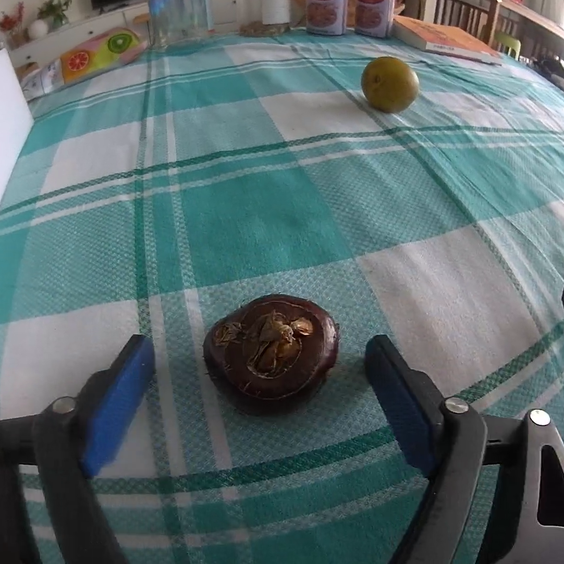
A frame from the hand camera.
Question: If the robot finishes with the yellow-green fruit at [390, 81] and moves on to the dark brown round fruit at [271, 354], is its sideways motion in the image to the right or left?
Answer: Left

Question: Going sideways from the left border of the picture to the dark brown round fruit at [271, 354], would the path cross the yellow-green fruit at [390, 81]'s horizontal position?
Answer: No

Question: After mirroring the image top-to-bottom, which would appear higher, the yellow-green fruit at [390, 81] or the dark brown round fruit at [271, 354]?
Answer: The dark brown round fruit

